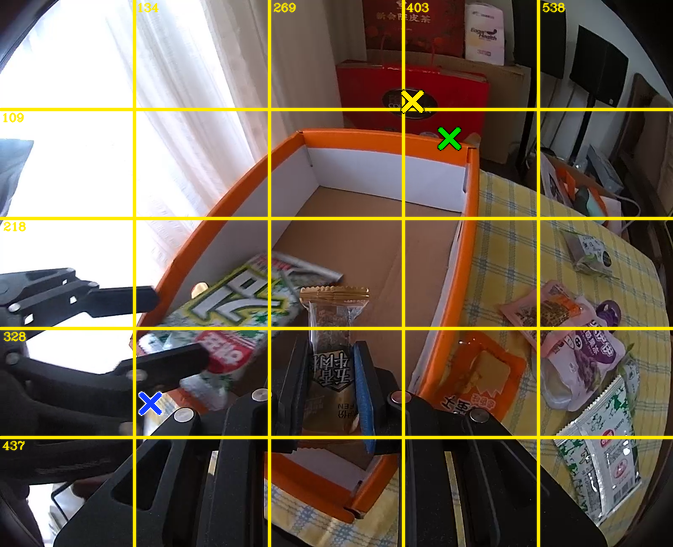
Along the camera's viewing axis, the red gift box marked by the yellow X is 42 centimeters out.
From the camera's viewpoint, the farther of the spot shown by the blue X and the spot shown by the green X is the spot shown by the green X.
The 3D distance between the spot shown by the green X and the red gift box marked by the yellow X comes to 11 centimeters.
